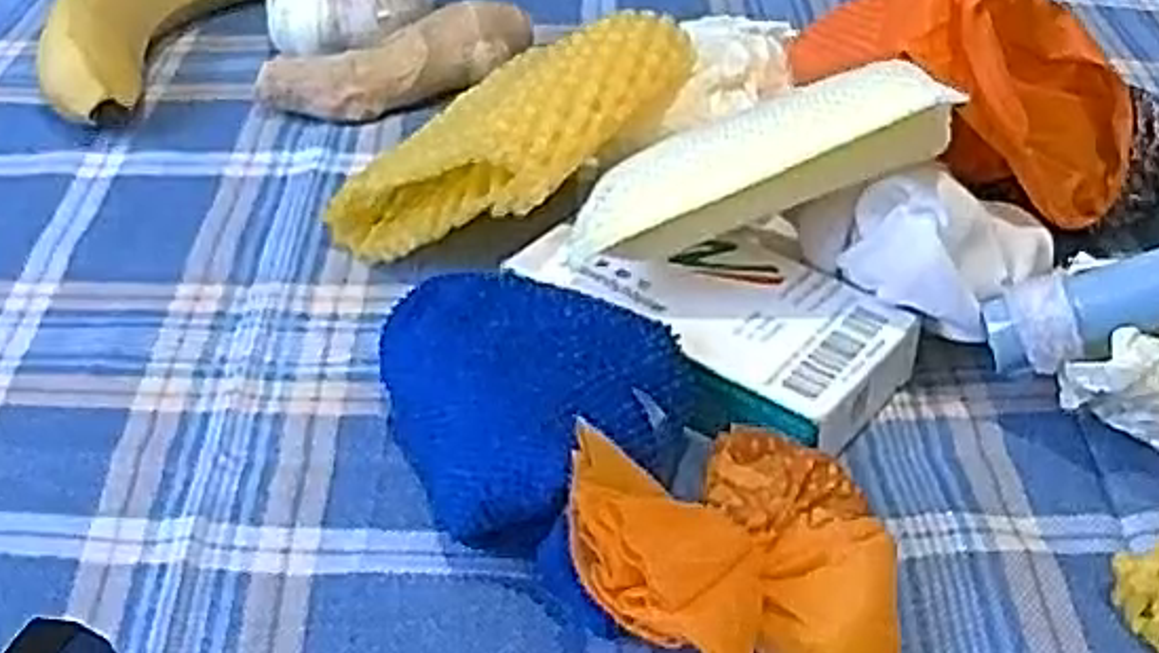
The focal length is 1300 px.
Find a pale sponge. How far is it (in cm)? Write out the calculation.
Pixel: (771, 155)
Edges: (580, 220), (955, 105)
Apparent size = √((955 - 580)² + (220 - 105)²) = 392 px
Physical size ≈ 8.8 cm
Depth = focal length · physical size / apparent size = 1300 · 8.8 / 392 = 29.2 cm
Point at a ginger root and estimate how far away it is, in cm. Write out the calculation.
Pixel: (402, 60)
Edges: (271, 107), (531, 25)
Apparent size = √((531 - 271)² + (107 - 25)²) = 273 px
Physical size ≈ 9.0 cm
Depth = focal length · physical size / apparent size = 1300 · 9.0 / 273 = 42.9 cm
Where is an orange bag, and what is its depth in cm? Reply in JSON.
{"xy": [993, 81], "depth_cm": 30.2}
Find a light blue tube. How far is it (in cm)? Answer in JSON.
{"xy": [1141, 292], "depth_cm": 28.1}
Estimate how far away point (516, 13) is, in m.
0.43
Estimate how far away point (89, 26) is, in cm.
38.6
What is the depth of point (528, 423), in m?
0.24
